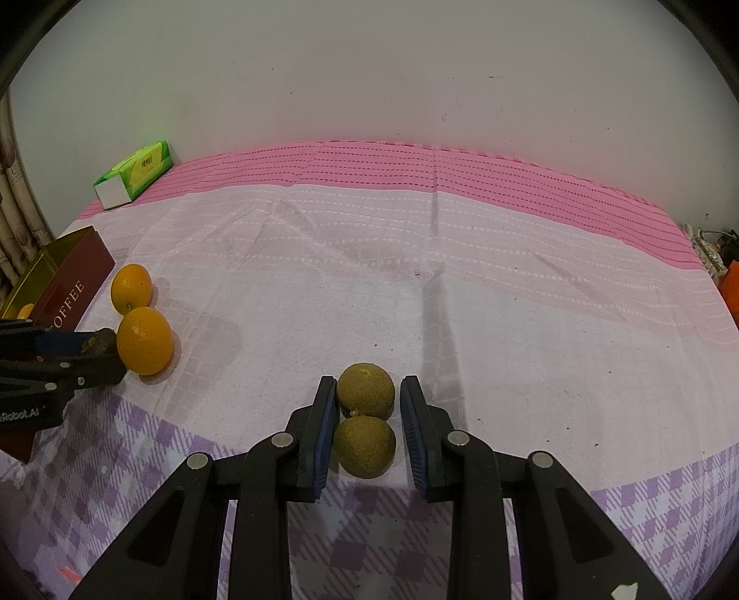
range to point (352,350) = 141 mm
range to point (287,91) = 295 mm
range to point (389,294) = 163 mm
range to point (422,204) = 230 mm
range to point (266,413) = 119 mm
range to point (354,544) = 83 mm
